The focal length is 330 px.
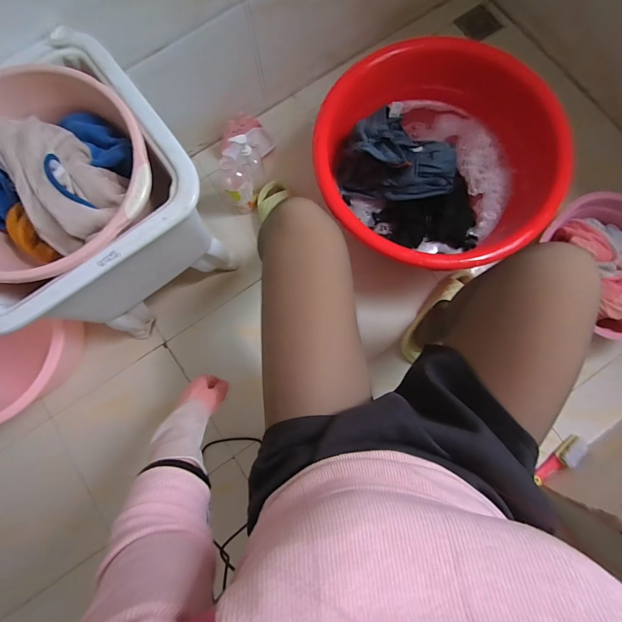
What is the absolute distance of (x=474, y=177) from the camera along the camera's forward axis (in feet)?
2.730

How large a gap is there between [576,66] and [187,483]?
1.375 metres

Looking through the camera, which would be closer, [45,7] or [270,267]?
[270,267]

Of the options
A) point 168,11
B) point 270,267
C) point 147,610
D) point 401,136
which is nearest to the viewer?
point 147,610

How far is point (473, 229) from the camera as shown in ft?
2.678

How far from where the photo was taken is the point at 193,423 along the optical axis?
49.7 cm

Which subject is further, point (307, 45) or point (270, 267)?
point (307, 45)

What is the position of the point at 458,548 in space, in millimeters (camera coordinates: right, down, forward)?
(92, 148, 206)

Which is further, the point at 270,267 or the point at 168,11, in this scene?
the point at 168,11

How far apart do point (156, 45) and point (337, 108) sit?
1.234 ft

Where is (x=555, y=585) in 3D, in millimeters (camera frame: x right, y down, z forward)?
(143, 160, 192)

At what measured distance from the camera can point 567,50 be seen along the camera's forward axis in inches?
36.33

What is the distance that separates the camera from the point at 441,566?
19.5cm

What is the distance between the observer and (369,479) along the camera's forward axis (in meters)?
0.333

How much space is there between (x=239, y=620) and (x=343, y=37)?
1.187 meters

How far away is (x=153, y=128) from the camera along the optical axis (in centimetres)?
51.1

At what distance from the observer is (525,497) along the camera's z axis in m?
0.386

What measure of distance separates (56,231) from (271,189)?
1.688 ft

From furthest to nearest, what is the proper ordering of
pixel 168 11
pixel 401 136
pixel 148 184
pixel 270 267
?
pixel 401 136
pixel 168 11
pixel 148 184
pixel 270 267

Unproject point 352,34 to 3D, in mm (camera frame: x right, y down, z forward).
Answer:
(115, -769, 917)

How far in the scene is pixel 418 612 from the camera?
0.564 feet

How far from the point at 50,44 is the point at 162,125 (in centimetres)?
23.3

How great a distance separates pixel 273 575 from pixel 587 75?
1341 millimetres
